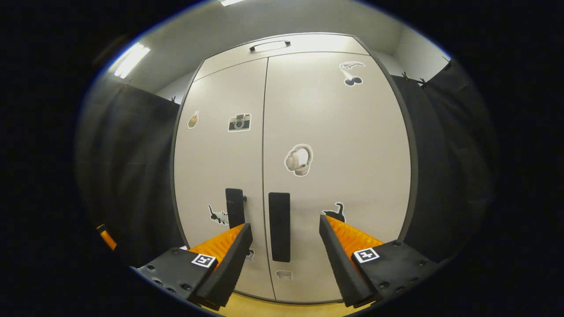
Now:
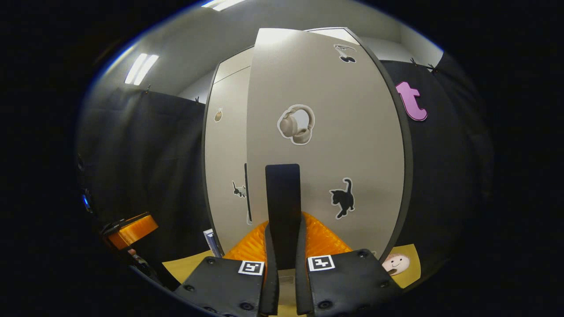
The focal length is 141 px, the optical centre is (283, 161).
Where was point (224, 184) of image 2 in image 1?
[197, 207]
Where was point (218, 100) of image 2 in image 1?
[195, 101]
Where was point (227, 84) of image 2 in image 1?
[207, 84]
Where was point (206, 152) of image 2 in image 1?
[176, 165]
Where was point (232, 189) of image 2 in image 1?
[208, 213]
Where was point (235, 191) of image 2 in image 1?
[212, 216]
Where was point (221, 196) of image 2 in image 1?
[194, 219]
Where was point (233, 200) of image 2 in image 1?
[209, 226]
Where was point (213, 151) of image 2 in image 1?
[184, 164]
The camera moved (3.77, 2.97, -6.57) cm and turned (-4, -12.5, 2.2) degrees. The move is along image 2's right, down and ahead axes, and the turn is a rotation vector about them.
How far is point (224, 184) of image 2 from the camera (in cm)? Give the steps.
In image 1: (197, 207)
Lens distortion: too large to triangulate
Depth by eye ≈ 36.6 cm
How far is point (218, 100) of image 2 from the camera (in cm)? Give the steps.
In image 1: (195, 101)
Lens distortion: too large to triangulate
Depth by eye ≈ 38.7 cm
